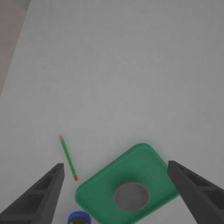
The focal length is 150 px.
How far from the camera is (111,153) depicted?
35.1 centimetres

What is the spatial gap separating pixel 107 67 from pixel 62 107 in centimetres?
12.9

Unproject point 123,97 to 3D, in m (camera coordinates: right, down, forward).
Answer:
(0.023, -0.031, 0.317)

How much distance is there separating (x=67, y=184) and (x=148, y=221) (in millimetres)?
254

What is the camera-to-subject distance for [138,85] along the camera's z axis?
0.314 metres

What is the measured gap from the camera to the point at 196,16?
0.290 m

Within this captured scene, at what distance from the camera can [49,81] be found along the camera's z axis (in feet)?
0.957

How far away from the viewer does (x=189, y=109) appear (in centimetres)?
34.0

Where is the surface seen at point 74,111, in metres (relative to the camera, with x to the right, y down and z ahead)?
(-0.084, -0.001, 0.314)

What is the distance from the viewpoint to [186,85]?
0.324m

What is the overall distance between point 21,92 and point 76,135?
151 millimetres

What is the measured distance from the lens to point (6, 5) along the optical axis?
1.273 feet

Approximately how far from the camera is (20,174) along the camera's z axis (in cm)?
34.3

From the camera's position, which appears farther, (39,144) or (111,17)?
(39,144)

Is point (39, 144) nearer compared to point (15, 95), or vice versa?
point (15, 95)

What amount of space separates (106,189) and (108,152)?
0.106 m
